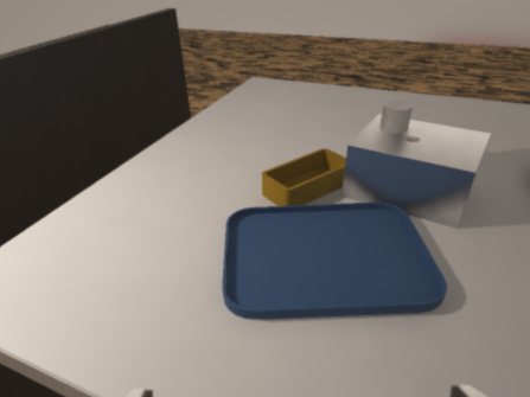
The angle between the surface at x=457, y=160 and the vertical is 90°.
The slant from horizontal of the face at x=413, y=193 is 90°.
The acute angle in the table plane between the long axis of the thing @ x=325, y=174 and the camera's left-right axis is 37°.
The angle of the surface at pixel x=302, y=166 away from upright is 1°.
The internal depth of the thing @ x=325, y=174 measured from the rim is 1 in.
